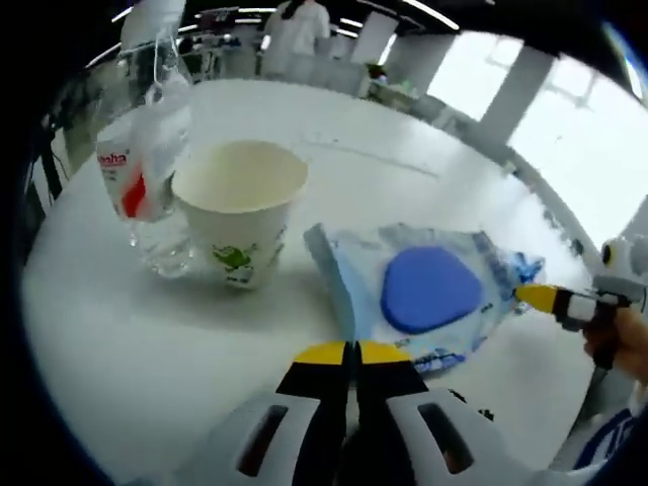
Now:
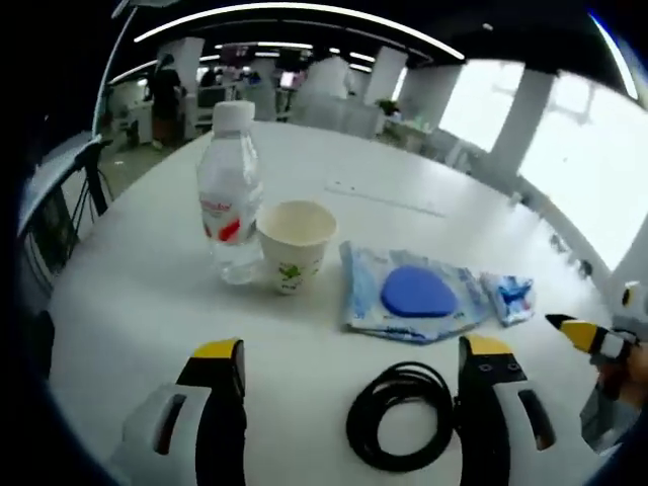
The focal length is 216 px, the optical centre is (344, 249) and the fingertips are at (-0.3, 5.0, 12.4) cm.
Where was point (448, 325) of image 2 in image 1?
[478, 327]
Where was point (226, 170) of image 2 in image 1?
[125, 96]
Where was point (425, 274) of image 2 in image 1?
[436, 254]
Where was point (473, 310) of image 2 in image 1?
[499, 295]
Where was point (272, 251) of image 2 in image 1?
[202, 228]
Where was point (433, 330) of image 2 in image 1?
[465, 341]
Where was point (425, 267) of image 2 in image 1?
[433, 244]
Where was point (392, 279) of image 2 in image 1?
[393, 275]
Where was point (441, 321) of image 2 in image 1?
[468, 323]
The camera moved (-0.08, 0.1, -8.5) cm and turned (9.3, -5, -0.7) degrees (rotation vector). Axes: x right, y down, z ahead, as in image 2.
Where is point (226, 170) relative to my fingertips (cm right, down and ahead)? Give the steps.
Same point in image 1: (125, 96)
Lens distortion: too large to triangulate
Estimated depth ≈ 13.5 cm
Right of the camera ≈ -8.8 cm
Down from the camera ≈ -5.9 cm
Offset = (right, down, depth) - fingertips = (-8.8, -5.9, 13.5) - (-0.3, 5.0, 12.4) = (-8.5, -10.9, 1.1) cm
Between the fingers? no
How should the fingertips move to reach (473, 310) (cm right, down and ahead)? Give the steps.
Same point in image 1: (499, 295)
Lens distortion: too large to triangulate
Estimated depth ≈ 25.5 cm
Right of the camera ≈ 18.2 cm
Down from the camera ≈ 8.6 cm
Offset = (right, down, depth) - fingertips = (18.2, 8.6, 25.5) - (-0.3, 5.0, 12.4) = (18.5, 3.6, 13.1) cm
Between the fingers? no
